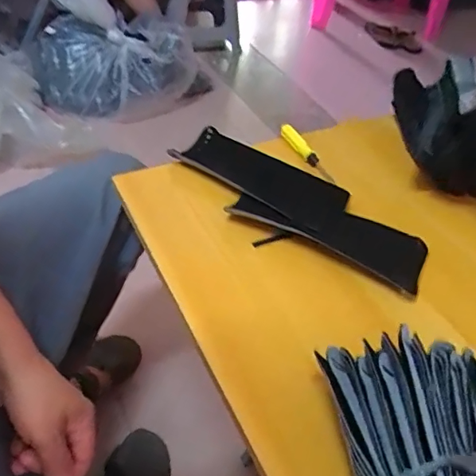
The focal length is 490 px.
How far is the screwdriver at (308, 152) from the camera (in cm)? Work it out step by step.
Opposite edges: (282, 125), (335, 184)
Physical size parallel to the image plane ≈ 9.7 cm
Size in pixels = √((335 - 282)² + (184 - 125)²) = 79 px
Distance from the camera = focal length × physical size / size in pixels = 490 × 9.7 / 79 = 60.2 cm
